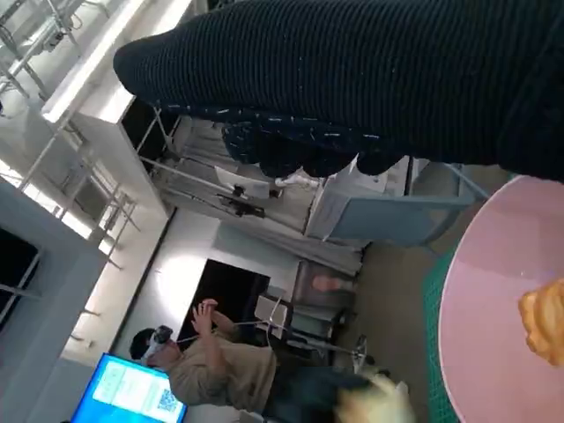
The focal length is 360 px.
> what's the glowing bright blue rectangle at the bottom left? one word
Screen
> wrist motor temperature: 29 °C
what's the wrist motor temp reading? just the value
29 °C
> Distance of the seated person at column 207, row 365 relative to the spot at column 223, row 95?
Approximately 1712 millimetres
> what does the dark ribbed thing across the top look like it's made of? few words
Dark ribbed fabric
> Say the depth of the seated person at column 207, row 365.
Approximately 1598 millimetres
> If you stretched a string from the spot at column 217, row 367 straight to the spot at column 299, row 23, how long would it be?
Approximately 1709 millimetres
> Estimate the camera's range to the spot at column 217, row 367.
Approximately 1585 millimetres
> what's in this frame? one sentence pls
A tilted indoor view with a dark ribbed shape across the top, part of a pink dish holding a golden-brown item at the right, and a person in a headset with raised hands near a lit blue screen.
